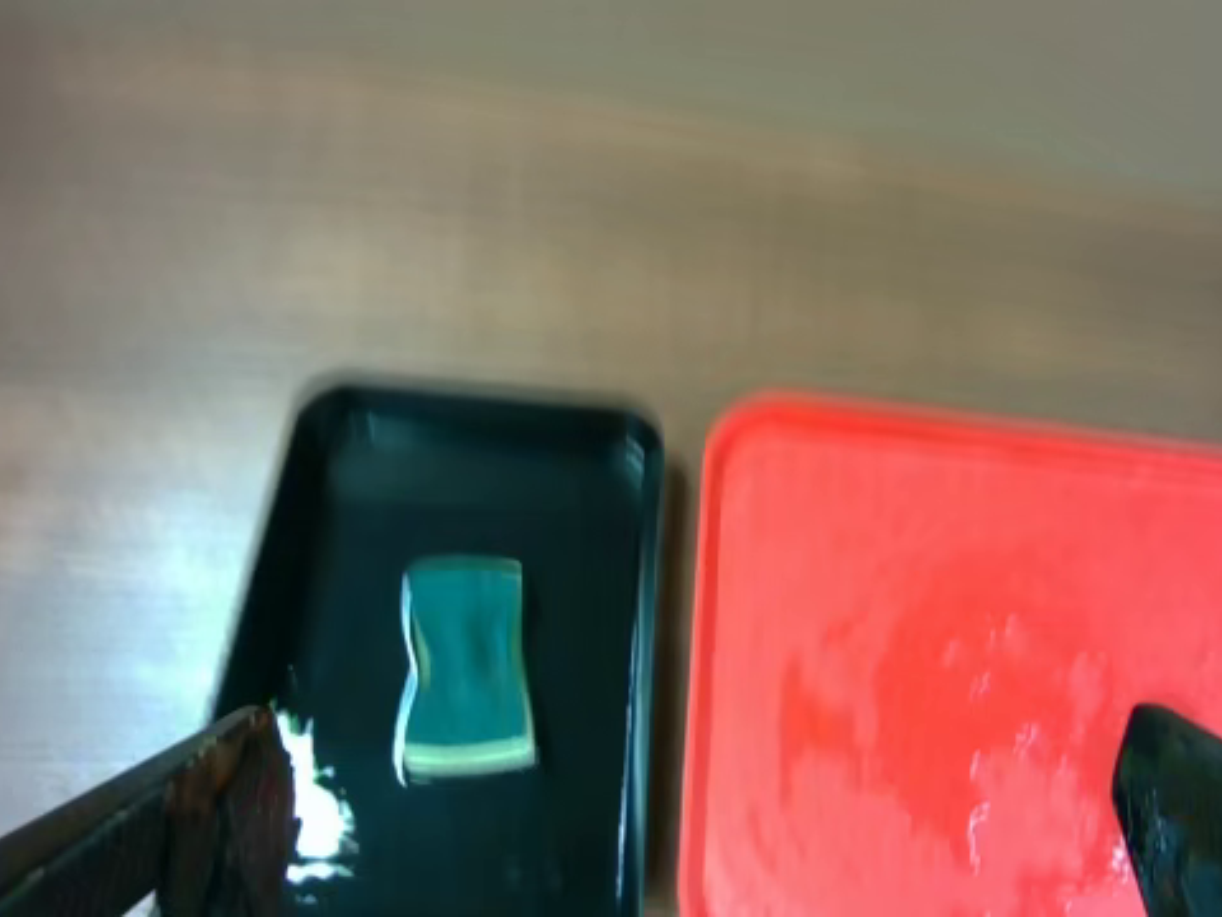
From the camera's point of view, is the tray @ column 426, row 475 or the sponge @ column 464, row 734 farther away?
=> The tray.
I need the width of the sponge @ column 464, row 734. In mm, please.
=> About 50 millimetres.
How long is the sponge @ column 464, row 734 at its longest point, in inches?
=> About 3.9 inches.
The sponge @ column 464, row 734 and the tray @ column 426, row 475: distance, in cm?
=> About 14.3 centimetres.
